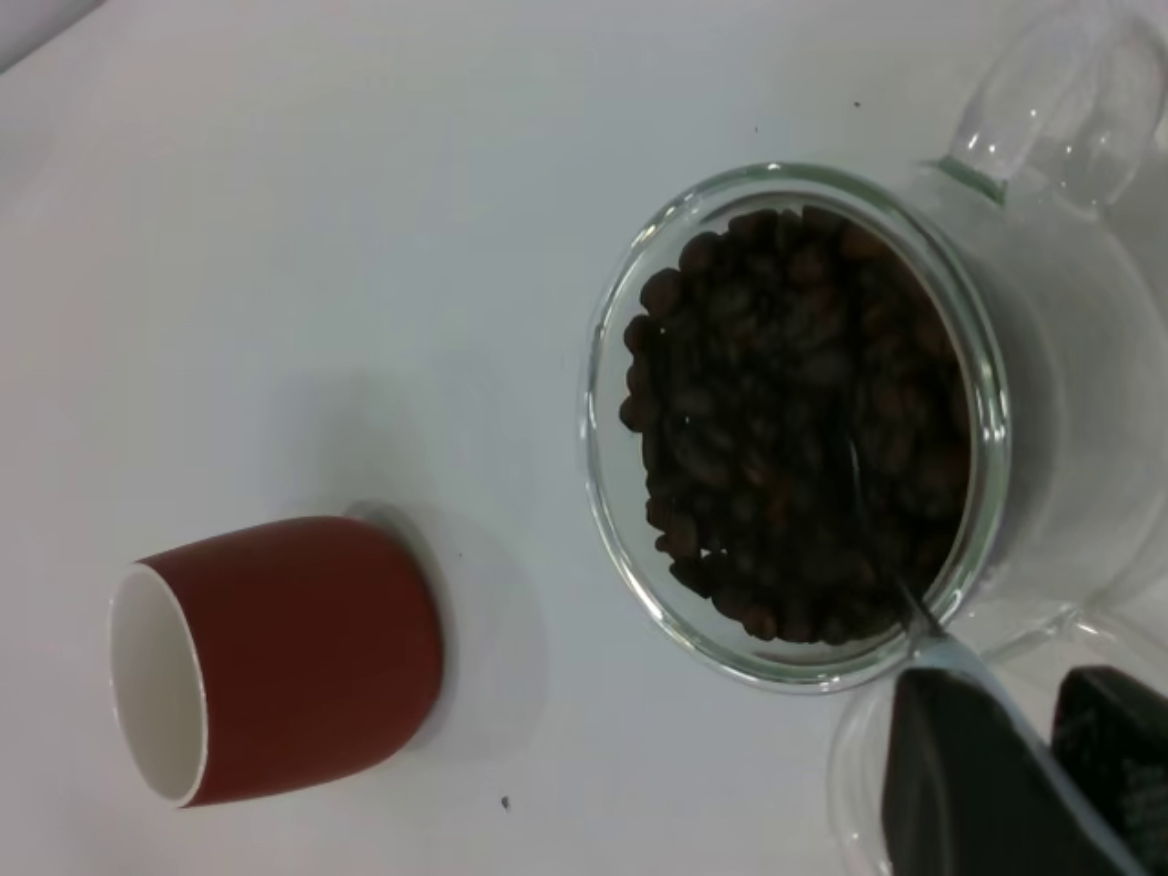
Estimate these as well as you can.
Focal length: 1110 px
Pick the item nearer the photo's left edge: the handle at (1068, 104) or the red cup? The red cup.
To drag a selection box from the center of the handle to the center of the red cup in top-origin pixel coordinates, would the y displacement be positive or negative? Positive.
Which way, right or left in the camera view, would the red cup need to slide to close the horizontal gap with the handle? Right.
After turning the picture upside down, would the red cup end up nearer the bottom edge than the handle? No.
